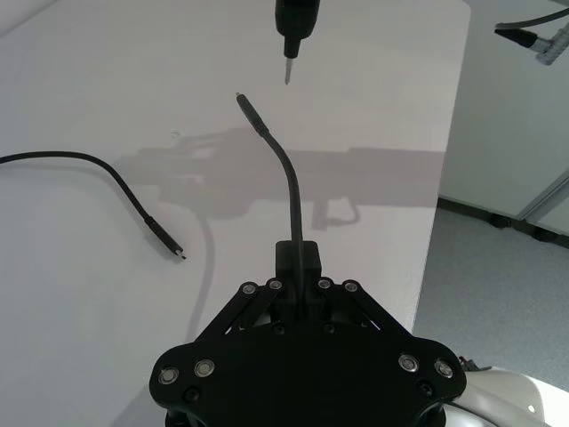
[request] Given 25 centimetres, is the surface at <179, 65> nearer the camera than that? Answer yes or no.
[reply] No
[request] The surface at <335, 57> — depth, in cm?
[reply] 41.6
[request] what depth is the surface at <163, 173> at
I need it in cm.
[reply] 30.2
